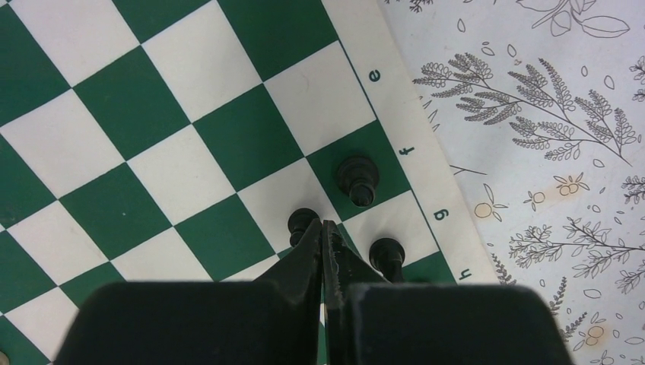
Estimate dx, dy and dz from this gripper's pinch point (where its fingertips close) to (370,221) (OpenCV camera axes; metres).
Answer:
(0.023, -0.001, 0.012)

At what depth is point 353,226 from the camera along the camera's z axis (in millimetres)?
162

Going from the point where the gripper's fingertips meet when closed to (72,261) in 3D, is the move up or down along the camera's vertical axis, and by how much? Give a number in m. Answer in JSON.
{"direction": "down", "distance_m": 0.020}

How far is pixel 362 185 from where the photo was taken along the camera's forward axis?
125 mm

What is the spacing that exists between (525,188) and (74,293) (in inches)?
9.30

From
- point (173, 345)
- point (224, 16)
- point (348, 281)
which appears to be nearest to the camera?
point (173, 345)

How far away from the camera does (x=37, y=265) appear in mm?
166

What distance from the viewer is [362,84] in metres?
0.142

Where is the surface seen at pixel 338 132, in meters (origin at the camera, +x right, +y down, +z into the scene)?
(0.006, -0.024, 0.148)

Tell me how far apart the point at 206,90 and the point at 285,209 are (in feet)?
0.210

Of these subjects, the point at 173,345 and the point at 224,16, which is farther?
the point at 224,16

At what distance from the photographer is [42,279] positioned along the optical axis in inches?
6.64

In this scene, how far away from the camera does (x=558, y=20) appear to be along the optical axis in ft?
0.448

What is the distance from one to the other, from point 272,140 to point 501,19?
0.110 meters

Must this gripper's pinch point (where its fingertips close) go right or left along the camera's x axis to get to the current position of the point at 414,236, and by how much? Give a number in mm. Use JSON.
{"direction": "right", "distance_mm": 45}

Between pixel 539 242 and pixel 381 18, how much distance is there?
135 millimetres

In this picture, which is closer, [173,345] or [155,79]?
[173,345]

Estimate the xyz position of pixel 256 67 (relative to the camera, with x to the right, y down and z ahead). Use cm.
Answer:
(-2.9, -5.0, 13.9)

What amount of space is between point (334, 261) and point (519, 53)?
4.82 inches

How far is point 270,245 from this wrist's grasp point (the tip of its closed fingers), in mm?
33

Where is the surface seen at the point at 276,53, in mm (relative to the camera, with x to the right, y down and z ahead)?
(-21, -56, 137)

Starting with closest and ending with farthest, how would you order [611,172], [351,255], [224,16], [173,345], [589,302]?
[173,345], [351,255], [224,16], [611,172], [589,302]

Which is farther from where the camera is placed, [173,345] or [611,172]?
[611,172]

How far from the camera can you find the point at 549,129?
0.494 ft

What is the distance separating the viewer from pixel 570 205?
0.532ft

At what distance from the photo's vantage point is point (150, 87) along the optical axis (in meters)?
0.141

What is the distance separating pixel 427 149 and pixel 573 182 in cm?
7.6
